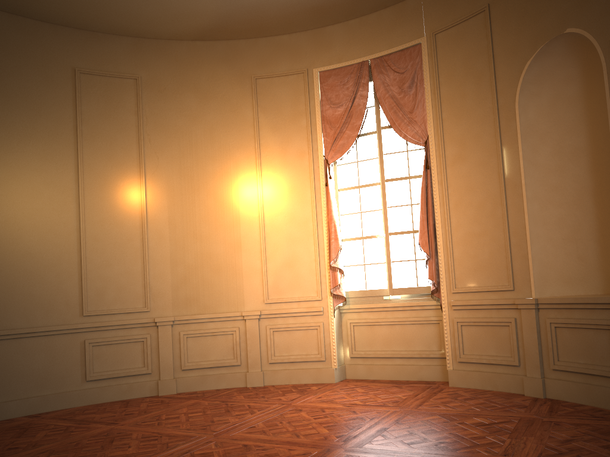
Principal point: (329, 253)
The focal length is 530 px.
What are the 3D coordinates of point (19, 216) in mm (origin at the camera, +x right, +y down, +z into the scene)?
(-3250, -378, 5548)

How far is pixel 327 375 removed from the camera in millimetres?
6146

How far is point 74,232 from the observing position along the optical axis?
586 centimetres

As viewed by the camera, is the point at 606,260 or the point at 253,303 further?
the point at 253,303

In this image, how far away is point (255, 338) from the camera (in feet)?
20.6

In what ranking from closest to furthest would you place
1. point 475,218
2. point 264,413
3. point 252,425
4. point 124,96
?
point 252,425 → point 264,413 → point 475,218 → point 124,96

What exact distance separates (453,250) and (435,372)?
1.38m

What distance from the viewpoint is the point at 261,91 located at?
6519 millimetres

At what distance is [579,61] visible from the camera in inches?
186

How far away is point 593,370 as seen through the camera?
169 inches

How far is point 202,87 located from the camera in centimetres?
650

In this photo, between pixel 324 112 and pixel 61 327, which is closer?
pixel 61 327

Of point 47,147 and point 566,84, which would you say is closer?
point 566,84

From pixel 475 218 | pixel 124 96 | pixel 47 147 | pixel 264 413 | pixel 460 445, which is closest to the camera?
pixel 460 445

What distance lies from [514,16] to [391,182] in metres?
2.08

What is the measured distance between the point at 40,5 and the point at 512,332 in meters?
5.87

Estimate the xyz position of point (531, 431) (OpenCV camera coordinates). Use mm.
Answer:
(1423, 1259, 3728)

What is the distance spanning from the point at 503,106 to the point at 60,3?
4677 millimetres

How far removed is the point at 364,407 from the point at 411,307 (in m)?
1.56

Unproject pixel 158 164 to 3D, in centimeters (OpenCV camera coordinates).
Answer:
(-204, -106, 631)

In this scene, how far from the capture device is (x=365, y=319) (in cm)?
629

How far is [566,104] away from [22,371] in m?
5.99

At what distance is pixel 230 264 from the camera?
6373mm
